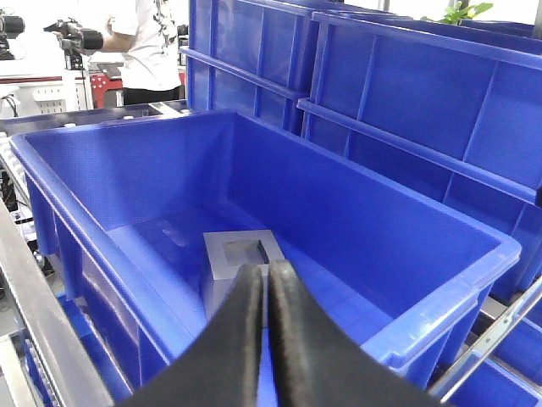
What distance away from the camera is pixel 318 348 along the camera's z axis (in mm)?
74

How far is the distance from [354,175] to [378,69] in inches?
8.83

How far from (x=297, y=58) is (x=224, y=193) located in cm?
30.4

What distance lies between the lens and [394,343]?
27.3 cm

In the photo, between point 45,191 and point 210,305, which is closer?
point 45,191

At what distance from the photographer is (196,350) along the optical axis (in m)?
0.075

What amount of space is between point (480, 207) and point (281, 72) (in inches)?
18.29

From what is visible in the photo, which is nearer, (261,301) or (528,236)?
(261,301)

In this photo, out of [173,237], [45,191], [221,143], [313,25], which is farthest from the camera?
[313,25]

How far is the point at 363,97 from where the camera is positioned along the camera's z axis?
0.697 metres

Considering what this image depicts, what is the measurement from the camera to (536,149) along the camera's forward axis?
52.9 cm

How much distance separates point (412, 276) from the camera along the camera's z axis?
503mm

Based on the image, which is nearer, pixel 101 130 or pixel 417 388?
pixel 417 388

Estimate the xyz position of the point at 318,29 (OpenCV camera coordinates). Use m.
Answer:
(0.111, -0.292, 0.785)

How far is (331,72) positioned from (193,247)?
15.35 inches

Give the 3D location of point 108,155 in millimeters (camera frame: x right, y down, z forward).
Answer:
(-209, -40, 579)

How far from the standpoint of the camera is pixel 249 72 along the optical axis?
36.93 inches

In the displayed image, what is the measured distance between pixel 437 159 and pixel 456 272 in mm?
206

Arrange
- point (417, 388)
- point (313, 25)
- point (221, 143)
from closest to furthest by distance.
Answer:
point (417, 388) < point (221, 143) < point (313, 25)

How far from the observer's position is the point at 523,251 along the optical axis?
1.854 ft

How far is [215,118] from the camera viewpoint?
677 mm

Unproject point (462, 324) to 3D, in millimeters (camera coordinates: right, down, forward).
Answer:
(208, 143, 430)

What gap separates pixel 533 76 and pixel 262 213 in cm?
41.4
